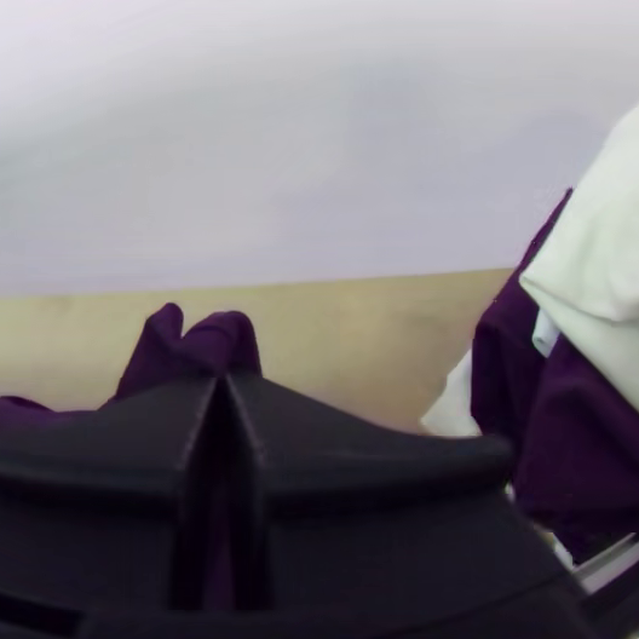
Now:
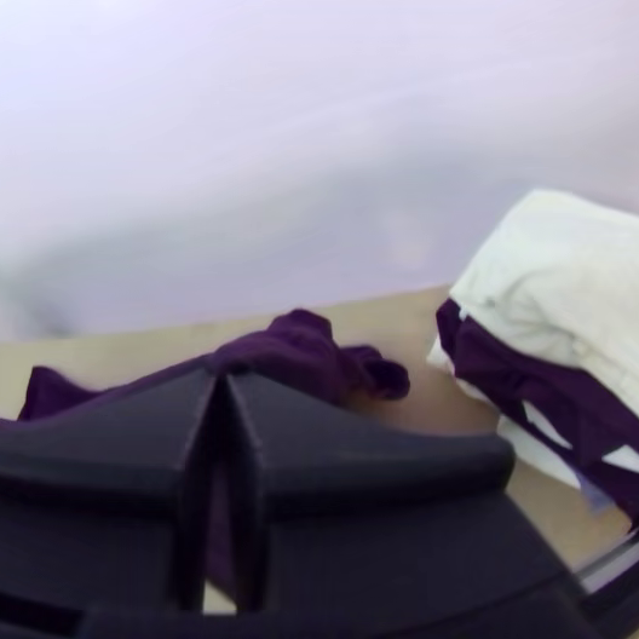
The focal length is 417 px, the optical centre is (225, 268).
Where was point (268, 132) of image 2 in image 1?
out of view
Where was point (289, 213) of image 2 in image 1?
[196, 126]
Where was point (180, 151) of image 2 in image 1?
[37, 22]
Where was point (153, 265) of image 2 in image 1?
[11, 204]
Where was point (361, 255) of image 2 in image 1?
[310, 210]
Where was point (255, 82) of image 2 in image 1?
out of view
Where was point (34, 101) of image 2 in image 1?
out of view
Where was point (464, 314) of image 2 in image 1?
[545, 336]
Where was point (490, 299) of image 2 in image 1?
[634, 307]
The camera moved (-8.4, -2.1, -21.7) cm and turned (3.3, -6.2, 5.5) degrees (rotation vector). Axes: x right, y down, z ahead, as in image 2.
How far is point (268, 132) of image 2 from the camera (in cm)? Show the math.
Match in image 1: out of view, so can't triangulate
Depth ≈ 47.0 cm
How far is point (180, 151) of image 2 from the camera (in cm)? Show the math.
Match in image 1: (37, 22)
Lens distortion: too large to triangulate
Depth ≈ 51.3 cm
